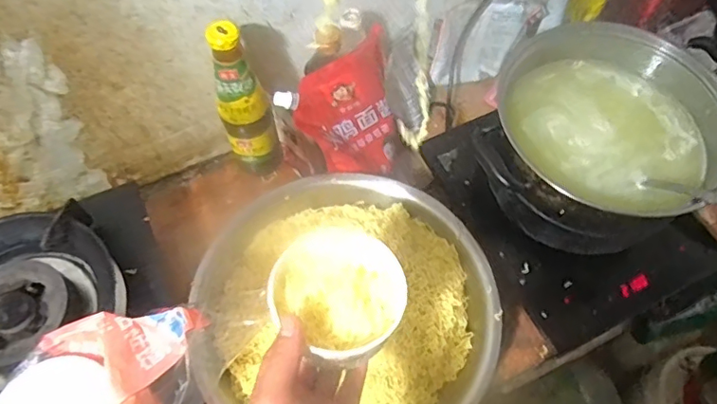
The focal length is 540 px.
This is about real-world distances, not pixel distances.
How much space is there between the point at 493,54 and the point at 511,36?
3.9cm

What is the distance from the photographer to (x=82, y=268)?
26.35 inches

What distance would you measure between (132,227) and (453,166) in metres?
0.442

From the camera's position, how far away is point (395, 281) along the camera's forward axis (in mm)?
427

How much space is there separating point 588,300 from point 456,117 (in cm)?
35.4

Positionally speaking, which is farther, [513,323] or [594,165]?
[513,323]

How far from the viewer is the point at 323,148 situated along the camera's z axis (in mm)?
699

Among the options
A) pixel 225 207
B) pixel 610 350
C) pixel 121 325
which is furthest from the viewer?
pixel 610 350

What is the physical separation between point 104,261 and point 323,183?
0.286 metres

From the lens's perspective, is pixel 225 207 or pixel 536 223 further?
pixel 225 207

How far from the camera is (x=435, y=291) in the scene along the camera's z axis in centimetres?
63.5

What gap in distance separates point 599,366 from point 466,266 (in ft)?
2.477

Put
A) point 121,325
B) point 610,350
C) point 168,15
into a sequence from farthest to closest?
point 610,350 → point 168,15 → point 121,325

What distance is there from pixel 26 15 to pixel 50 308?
31.9cm

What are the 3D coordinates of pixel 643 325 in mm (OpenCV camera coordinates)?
(595, 258, 1131)

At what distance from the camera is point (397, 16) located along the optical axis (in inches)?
30.93

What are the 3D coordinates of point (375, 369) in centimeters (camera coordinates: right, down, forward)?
(1.9, 19.0, 61.6)

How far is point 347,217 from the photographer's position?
701 mm

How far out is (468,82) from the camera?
0.917 m

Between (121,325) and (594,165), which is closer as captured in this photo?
(121,325)

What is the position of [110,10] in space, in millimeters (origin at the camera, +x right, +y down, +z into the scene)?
(-270, -208, 591)

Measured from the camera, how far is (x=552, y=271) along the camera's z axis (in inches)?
27.57

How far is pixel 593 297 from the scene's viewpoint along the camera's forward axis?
27.08 inches
